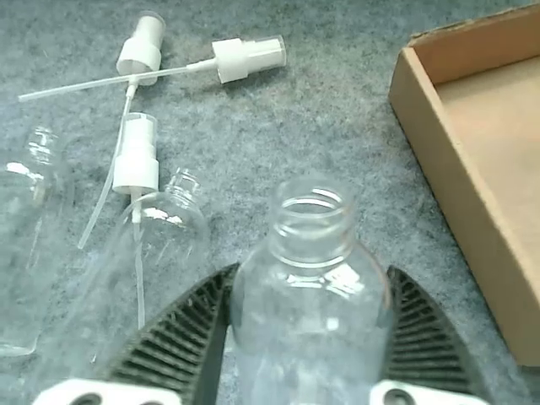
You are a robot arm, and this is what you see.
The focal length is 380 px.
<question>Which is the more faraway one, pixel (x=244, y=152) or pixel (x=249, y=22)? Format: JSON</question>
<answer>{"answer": "pixel (x=249, y=22)"}</answer>
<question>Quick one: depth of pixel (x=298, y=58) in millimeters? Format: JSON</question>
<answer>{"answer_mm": 236}</answer>
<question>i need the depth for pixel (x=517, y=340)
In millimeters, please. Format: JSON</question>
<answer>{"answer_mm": 160}</answer>
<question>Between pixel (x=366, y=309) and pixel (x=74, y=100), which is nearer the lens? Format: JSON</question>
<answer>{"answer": "pixel (x=366, y=309)"}</answer>
